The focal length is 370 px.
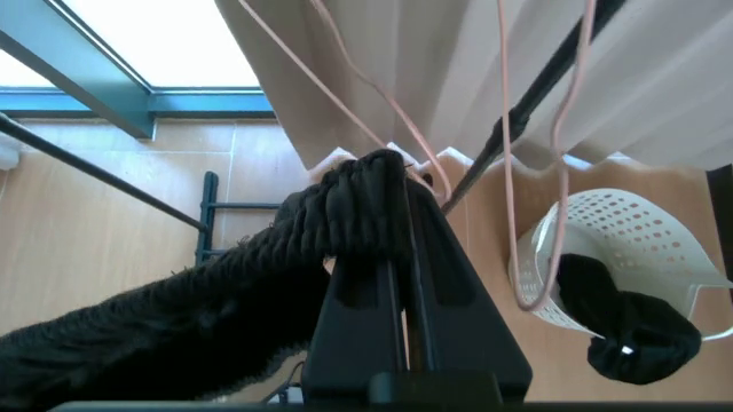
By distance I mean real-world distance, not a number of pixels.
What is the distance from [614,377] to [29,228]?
1937mm

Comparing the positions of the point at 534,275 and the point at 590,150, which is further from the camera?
the point at 590,150

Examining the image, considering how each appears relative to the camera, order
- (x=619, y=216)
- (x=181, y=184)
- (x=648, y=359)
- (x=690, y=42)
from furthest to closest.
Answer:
(x=181, y=184) → (x=619, y=216) → (x=648, y=359) → (x=690, y=42)

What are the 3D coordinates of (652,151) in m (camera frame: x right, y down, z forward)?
(0.918, -0.174, 1.186)

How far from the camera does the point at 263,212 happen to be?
4.347 ft

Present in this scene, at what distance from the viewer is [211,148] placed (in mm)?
1379

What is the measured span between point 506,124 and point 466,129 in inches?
28.35

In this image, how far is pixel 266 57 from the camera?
739 millimetres

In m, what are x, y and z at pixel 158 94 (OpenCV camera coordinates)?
(-0.769, -0.413, 1.368)

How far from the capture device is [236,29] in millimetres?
645

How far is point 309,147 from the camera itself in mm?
1177

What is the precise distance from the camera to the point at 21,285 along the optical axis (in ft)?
4.208

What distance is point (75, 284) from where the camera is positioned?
1.281 metres

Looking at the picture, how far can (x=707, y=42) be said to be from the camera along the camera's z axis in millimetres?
651

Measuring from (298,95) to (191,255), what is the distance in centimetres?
74.4

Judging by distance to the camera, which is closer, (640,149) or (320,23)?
(320,23)

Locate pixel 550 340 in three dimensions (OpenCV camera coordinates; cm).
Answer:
(59.5, 43.6, 119.6)

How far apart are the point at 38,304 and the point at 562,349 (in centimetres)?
176.7

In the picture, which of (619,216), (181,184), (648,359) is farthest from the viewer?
(181,184)

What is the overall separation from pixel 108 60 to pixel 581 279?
5.382 feet

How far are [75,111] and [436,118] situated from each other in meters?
1.333

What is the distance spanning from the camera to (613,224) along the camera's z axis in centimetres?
112.9
